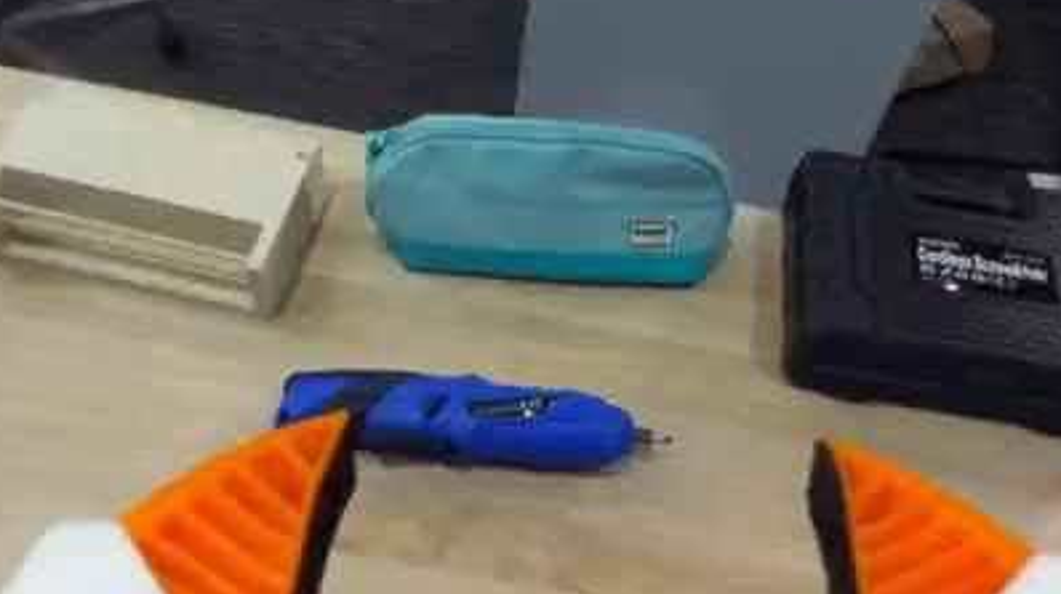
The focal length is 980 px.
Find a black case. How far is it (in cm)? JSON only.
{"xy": [966, 302], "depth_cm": 59.4}
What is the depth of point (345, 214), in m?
0.67
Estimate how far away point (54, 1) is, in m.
2.00
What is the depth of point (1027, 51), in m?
2.26
